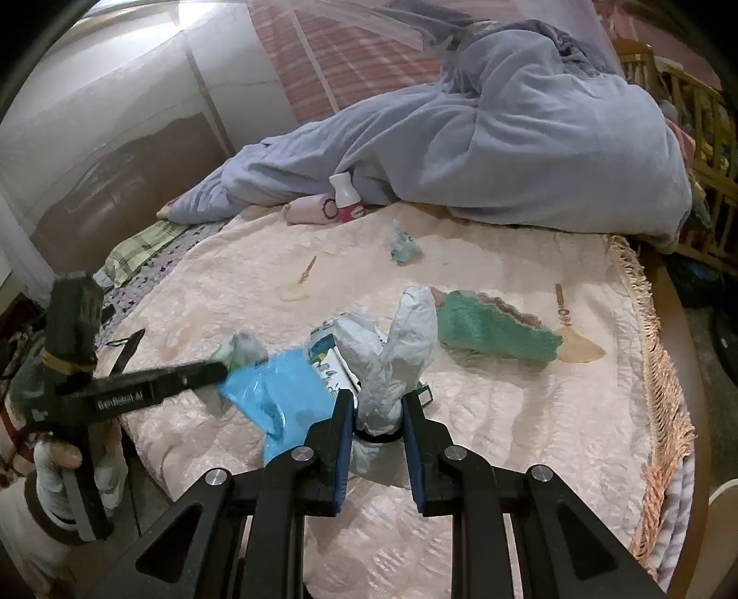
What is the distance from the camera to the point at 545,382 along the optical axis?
200mm

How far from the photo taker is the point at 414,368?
94mm

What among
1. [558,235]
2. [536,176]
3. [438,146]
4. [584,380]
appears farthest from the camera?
[438,146]

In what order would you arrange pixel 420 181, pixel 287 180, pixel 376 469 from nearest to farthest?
pixel 376 469
pixel 420 181
pixel 287 180

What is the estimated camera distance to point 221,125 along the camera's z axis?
145.0cm

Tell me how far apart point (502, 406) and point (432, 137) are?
0.34m

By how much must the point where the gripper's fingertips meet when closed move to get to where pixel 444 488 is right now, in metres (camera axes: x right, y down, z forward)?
(0.018, 0.006, -0.064)

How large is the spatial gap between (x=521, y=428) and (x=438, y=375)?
0.09m

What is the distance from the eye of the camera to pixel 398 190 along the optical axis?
0.42 metres

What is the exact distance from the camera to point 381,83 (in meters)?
1.03

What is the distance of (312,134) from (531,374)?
631 millimetres

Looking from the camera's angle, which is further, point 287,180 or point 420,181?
point 287,180

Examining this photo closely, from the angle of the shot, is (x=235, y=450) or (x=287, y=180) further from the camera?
(x=287, y=180)

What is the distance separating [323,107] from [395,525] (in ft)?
5.51

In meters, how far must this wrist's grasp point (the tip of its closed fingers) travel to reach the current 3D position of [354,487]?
0.11

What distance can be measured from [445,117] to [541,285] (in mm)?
251

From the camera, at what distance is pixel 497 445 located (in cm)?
18.1

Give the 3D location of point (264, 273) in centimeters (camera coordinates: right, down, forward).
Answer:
(-19.4, -9.8, 49.0)

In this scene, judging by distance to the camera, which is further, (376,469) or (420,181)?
(420,181)

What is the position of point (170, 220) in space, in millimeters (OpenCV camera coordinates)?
(-996, -531, 1085)

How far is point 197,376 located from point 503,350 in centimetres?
24.3

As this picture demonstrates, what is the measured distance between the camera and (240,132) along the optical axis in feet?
4.96

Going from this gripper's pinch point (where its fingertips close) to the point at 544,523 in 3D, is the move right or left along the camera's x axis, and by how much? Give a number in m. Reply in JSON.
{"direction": "right", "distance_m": 0.038}

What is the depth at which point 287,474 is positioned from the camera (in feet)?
0.21

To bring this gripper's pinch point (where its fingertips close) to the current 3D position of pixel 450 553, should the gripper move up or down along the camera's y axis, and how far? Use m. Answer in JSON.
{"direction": "down", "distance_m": 0.109}

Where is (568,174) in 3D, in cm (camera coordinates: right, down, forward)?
(19.9, -15.3, 20.4)

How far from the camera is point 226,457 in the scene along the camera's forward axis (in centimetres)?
24.6
